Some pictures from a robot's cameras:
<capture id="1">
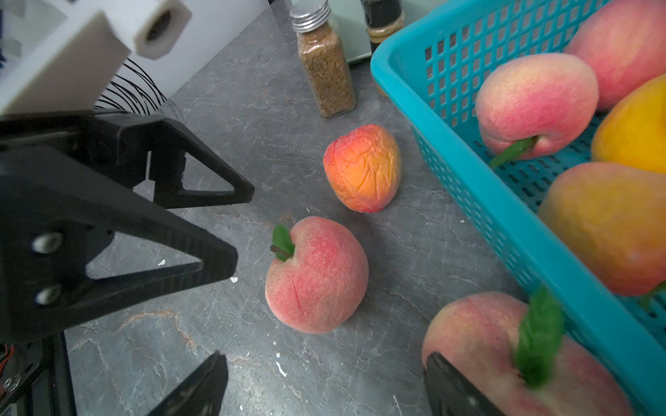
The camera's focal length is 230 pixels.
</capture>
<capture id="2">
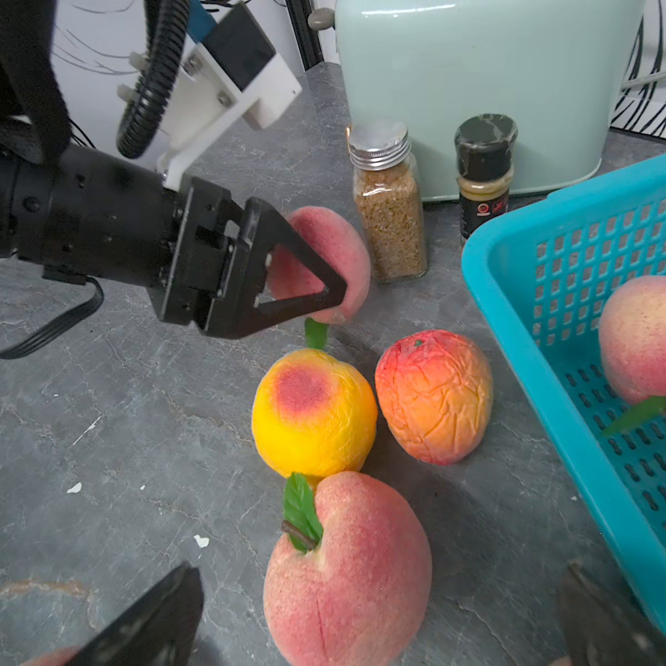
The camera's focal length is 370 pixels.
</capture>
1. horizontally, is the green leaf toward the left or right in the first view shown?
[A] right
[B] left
[A]
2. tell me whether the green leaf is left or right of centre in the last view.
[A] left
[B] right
[B]
